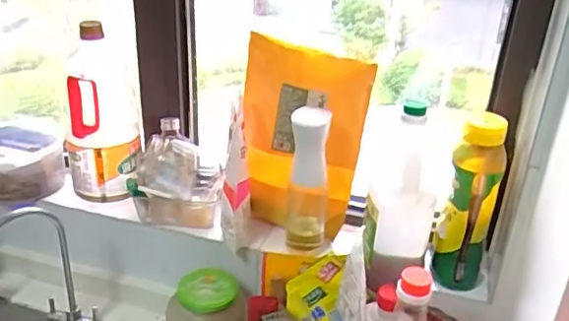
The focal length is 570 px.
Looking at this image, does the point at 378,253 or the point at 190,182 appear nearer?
the point at 378,253

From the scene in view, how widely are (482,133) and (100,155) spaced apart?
1.737 feet

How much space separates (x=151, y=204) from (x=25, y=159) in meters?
0.238

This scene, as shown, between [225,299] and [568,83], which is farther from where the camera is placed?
[225,299]

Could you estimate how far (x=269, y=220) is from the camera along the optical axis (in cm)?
90.2

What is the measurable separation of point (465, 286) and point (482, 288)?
24mm

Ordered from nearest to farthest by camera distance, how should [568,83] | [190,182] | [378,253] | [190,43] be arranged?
[568,83] → [378,253] → [190,43] → [190,182]

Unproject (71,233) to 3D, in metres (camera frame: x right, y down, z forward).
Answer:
(-0.350, 0.120, 0.943)

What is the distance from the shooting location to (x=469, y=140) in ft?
2.287

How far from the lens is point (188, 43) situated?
2.669 ft

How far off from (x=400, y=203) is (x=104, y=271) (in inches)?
20.27

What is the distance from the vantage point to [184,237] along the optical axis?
2.901 feet

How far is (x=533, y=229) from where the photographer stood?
2.242ft

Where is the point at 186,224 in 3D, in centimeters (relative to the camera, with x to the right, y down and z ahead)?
(-15.1, 9.9, 88.6)

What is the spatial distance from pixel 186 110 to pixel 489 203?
0.458 meters

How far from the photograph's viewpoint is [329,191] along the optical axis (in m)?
0.819

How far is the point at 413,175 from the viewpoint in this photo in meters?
0.690

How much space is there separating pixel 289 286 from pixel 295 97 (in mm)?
252

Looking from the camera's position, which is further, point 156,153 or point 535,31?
point 156,153

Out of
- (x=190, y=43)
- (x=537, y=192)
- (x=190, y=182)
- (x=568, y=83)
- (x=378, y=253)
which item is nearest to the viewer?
(x=568, y=83)

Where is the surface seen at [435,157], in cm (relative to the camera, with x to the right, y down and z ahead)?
(19.1, -0.4, 72.5)

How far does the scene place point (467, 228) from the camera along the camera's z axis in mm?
727

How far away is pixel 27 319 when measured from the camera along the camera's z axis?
933mm
